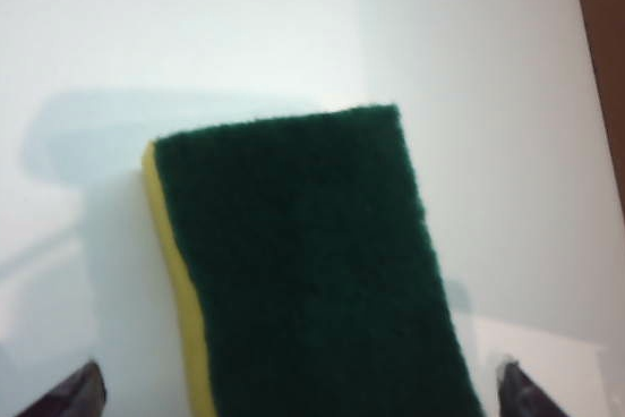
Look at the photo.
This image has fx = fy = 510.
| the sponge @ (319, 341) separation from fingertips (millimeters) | 29 |
